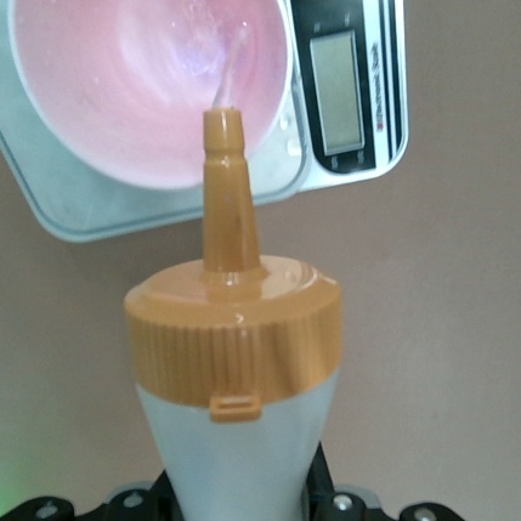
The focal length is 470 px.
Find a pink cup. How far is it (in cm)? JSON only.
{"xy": [119, 75], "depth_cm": 18.4}
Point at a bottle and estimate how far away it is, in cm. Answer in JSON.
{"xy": [236, 330], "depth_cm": 10.2}
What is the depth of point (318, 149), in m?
0.251
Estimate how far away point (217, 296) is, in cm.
11.1
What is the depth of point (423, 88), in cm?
25.7
